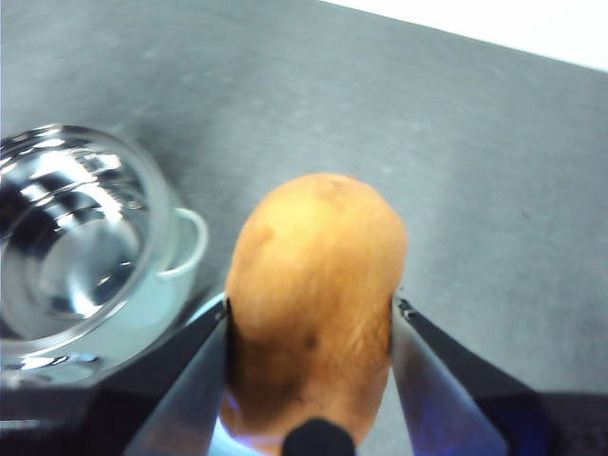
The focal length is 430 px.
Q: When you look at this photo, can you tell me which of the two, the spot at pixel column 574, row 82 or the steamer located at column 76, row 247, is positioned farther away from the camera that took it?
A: spot at pixel column 574, row 82
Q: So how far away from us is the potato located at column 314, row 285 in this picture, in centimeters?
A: 11.0
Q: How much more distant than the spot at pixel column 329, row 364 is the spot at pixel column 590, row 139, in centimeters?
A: 48.8
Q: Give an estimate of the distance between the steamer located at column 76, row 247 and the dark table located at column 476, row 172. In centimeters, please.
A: 51.9
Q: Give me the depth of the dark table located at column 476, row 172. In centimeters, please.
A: 57.9
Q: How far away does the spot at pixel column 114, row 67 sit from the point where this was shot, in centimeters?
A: 65.9
